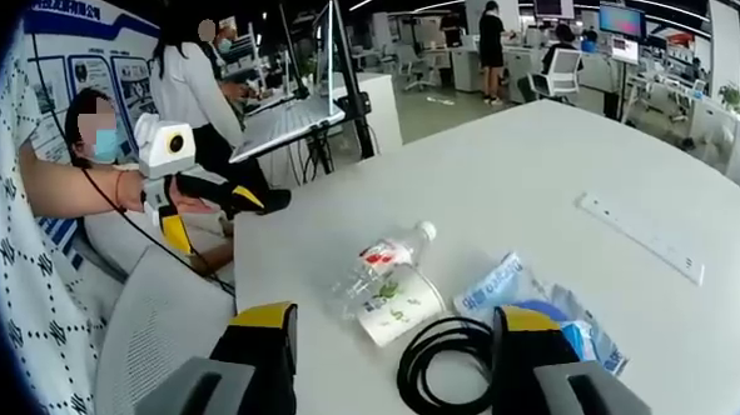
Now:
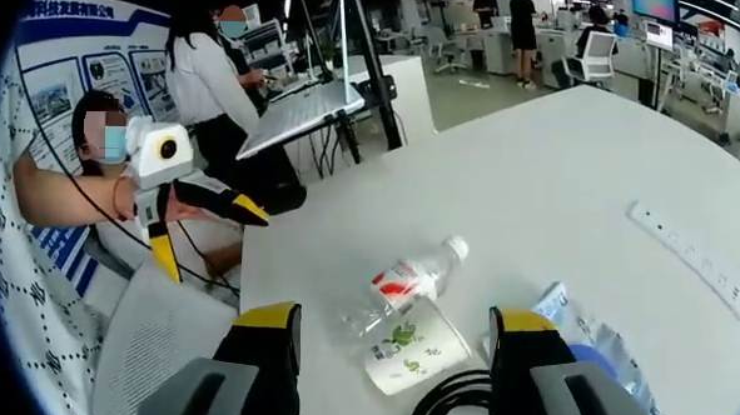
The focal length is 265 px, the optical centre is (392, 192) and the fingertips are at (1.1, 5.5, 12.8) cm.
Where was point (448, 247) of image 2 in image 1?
[420, 229]
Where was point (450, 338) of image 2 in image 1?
[427, 290]
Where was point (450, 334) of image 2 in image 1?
[426, 287]
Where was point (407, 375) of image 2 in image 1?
[394, 323]
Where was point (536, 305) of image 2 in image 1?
[494, 270]
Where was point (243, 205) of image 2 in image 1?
[242, 194]
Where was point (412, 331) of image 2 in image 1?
[395, 286]
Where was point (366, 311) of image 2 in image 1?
[354, 277]
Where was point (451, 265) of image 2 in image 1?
[422, 244]
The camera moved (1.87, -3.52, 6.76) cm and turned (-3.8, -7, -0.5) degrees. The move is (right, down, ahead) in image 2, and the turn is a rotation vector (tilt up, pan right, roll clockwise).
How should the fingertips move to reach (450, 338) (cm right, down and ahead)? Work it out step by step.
Same point in image 1: (427, 290)
Lens distortion: too large to triangulate
Estimated depth ≈ 18.6 cm
Right of the camera ≈ 4.6 cm
Down from the camera ≈ 11.7 cm
From the fingertips = (right, down, depth) − fingertips = (4.6, 11.7, 18.6) − (1.1, 5.5, 12.8) = (3.5, 6.2, 5.8) cm
Is that point where the fingertips would close? no
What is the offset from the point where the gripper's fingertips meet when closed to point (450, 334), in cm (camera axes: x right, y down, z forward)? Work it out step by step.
Same point in image 1: (426, 287)
Lens distortion: too large to triangulate
Estimated depth ≈ 18.7 cm
Right of the camera ≈ 4.6 cm
Down from the camera ≈ 11.4 cm
From the fingertips = (right, down, depth) − fingertips = (4.6, 11.4, 18.7) − (1.1, 5.5, 12.8) = (3.5, 5.9, 5.9) cm
Is that point where the fingertips would close? no
